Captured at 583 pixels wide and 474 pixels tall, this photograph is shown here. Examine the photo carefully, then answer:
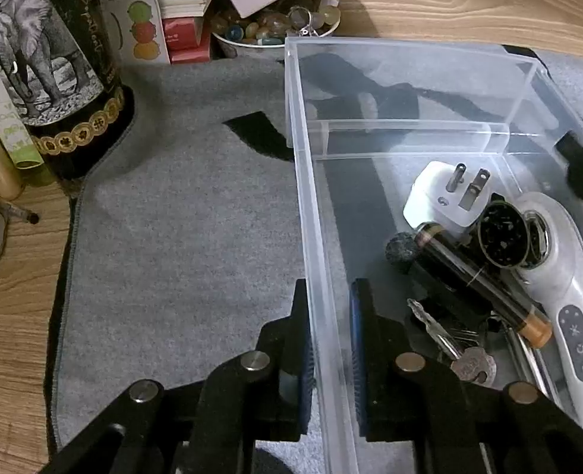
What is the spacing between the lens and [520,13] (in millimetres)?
309

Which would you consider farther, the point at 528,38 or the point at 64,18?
the point at 528,38

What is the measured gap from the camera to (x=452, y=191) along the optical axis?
0.169 metres

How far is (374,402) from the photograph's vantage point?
0.235 feet

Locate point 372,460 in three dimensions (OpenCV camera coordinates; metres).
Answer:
(0.031, 0.098, 0.135)

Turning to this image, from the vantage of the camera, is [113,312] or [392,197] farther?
[392,197]

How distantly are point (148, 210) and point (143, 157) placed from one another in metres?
0.037

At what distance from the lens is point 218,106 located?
9.51 inches

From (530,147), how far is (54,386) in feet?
1.045

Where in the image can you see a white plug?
(447, 196)

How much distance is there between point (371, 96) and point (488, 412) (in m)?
0.182

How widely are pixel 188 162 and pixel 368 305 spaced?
160 mm

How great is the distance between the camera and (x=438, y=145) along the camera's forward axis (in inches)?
8.95

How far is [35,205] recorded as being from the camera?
22.3cm

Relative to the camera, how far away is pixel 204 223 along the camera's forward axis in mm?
200

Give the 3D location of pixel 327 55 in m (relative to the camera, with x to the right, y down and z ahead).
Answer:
(0.017, -0.096, 0.176)

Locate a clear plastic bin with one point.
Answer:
(314,196)

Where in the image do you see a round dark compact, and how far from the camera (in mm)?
(504, 235), 150 mm

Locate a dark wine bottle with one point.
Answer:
(40, 12)

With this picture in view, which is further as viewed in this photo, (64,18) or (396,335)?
(64,18)

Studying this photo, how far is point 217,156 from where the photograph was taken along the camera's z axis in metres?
0.223
